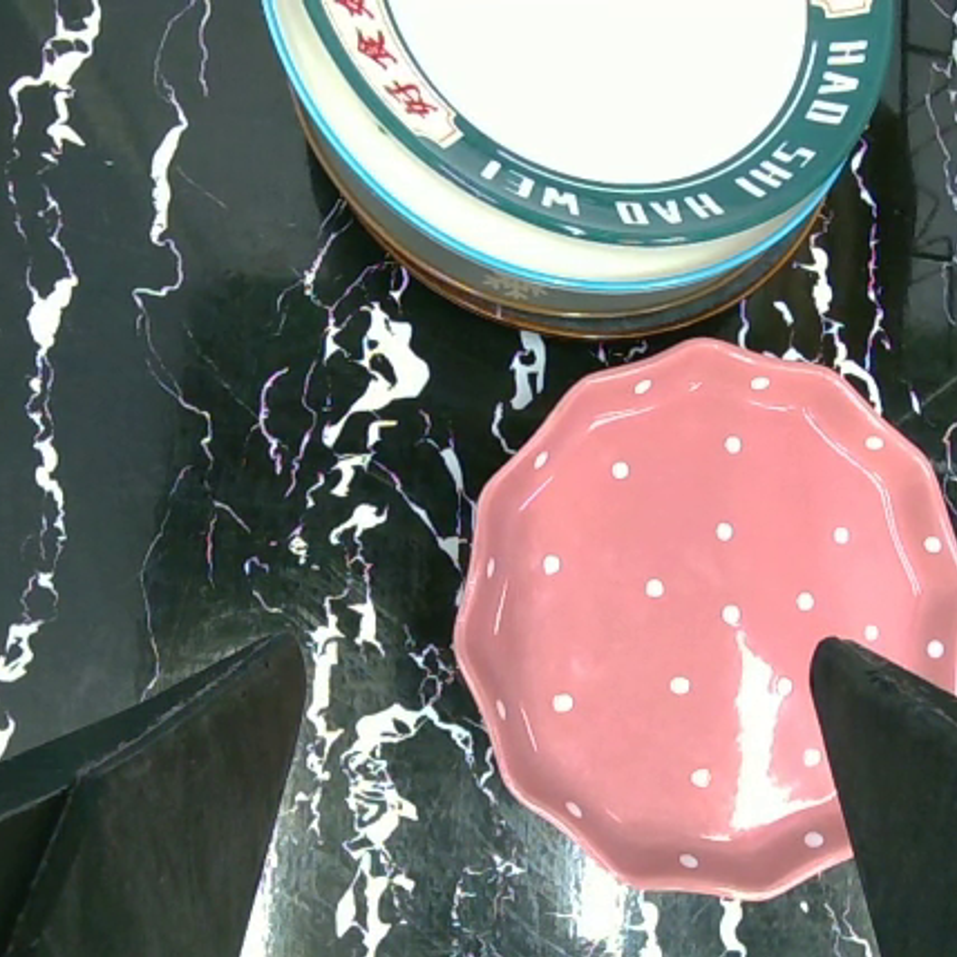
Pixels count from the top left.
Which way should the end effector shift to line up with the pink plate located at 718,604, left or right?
Confirmed: right.
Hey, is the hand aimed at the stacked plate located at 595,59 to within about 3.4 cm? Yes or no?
yes
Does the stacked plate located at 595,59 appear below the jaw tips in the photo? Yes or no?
No.
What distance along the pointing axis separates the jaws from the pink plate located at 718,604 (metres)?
About 0.11 m, forward only.
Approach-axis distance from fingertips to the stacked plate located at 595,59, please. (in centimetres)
Close to 22 cm.
